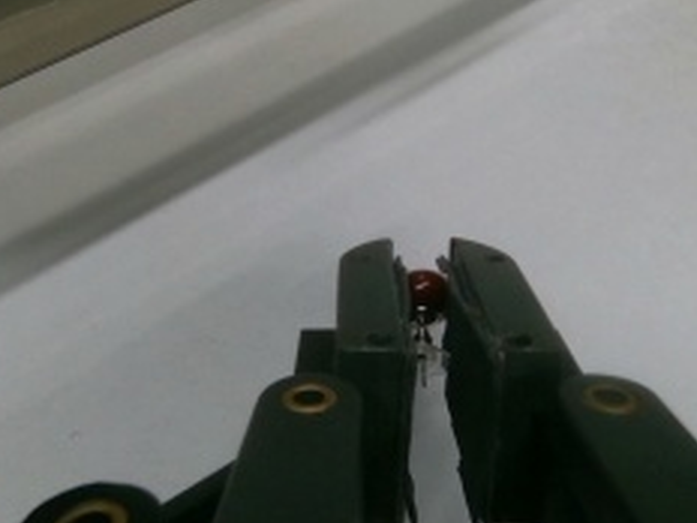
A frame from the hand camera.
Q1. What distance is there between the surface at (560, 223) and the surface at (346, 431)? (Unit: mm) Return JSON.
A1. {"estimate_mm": 91}

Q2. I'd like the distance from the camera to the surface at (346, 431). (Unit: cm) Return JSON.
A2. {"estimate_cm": 6.5}

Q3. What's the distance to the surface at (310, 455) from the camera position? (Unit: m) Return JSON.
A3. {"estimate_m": 0.062}

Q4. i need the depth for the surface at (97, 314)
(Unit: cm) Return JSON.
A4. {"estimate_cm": 12.5}

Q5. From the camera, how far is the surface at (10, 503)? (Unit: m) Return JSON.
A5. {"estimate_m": 0.109}

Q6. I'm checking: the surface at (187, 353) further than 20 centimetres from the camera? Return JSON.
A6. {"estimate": false}

